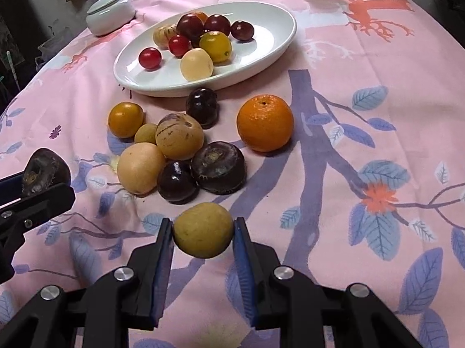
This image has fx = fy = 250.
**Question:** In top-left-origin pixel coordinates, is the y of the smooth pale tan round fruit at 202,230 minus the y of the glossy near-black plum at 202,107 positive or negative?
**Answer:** positive

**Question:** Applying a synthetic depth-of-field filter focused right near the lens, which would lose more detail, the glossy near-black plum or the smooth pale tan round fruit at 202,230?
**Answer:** the glossy near-black plum

